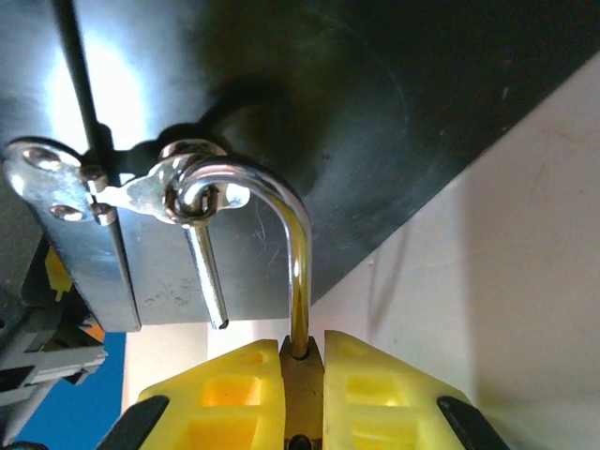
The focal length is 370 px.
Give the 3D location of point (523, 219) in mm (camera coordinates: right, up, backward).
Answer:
(40, 1, -65)

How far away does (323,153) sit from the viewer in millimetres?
77

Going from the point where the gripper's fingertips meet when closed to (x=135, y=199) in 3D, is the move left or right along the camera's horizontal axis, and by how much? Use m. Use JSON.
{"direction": "left", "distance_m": 0.037}

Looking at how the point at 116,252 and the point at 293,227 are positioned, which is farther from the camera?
the point at 116,252

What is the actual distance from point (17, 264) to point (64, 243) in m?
0.023

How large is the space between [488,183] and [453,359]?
0.039 meters

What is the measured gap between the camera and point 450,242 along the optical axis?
0.269 ft

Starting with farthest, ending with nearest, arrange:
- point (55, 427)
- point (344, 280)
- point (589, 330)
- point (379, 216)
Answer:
point (55, 427) > point (344, 280) > point (379, 216) > point (589, 330)

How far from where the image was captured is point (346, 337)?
9.0 centimetres

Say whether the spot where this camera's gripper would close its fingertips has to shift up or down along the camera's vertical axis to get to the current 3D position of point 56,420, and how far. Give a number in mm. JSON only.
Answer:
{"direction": "down", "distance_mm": 252}

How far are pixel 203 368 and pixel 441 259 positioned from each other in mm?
57

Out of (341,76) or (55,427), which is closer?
(341,76)

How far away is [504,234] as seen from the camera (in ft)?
0.225

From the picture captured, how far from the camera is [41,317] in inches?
4.62

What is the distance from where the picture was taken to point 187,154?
69 millimetres

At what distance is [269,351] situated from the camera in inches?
3.20

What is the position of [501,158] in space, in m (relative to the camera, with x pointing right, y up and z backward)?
(0.039, 0.013, -0.070)

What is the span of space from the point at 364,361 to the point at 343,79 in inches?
2.18

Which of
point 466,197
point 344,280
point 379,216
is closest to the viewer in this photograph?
point 466,197

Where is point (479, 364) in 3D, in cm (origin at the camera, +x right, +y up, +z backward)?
(3.6, -2.8, -7.3)

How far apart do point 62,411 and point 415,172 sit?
0.657m

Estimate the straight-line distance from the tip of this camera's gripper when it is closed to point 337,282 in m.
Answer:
0.048

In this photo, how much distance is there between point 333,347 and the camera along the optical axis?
0.274 ft

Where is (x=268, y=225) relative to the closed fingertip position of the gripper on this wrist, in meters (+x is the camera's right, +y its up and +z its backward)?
(-0.009, 0.034, -0.004)

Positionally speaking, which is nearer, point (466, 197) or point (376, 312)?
point (466, 197)

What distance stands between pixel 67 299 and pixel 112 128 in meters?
0.095

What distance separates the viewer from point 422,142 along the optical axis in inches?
2.93
